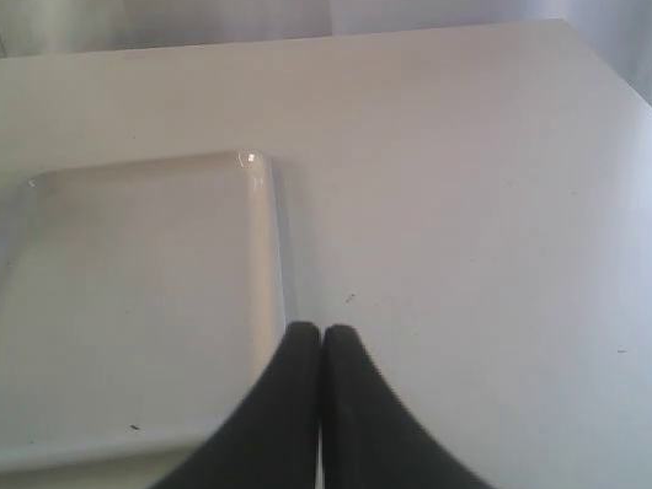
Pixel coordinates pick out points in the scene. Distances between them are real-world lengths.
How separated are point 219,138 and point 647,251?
31.5cm

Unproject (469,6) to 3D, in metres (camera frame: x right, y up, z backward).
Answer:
(0.155, 0.257, -0.644)

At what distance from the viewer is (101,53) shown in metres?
0.650

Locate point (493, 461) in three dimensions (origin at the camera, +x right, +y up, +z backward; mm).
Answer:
(71, -92, -268)

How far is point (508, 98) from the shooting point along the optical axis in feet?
1.586

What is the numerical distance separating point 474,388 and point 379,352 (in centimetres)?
4.9

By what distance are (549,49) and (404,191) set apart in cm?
23.9

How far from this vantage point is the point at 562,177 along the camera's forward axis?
0.403 metres

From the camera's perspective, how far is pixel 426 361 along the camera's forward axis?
308 mm

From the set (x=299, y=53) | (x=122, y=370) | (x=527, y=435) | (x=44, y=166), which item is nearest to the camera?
(x=527, y=435)

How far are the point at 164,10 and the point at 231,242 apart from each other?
38.3 centimetres

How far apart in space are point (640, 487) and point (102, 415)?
0.241 meters

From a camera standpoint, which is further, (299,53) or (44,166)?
(299,53)

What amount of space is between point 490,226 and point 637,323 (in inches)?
3.87

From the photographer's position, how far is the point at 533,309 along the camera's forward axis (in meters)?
0.325

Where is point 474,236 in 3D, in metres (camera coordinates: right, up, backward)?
(0.090, 0.005, -0.371)

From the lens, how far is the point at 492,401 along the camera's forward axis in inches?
11.37

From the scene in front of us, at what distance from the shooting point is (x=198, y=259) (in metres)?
0.382

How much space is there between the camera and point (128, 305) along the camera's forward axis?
36.0 centimetres

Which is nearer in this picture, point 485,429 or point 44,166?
point 485,429

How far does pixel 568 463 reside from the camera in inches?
10.39

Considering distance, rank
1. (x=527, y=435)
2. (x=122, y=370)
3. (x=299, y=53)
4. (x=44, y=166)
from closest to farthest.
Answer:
(x=527, y=435) < (x=122, y=370) < (x=44, y=166) < (x=299, y=53)
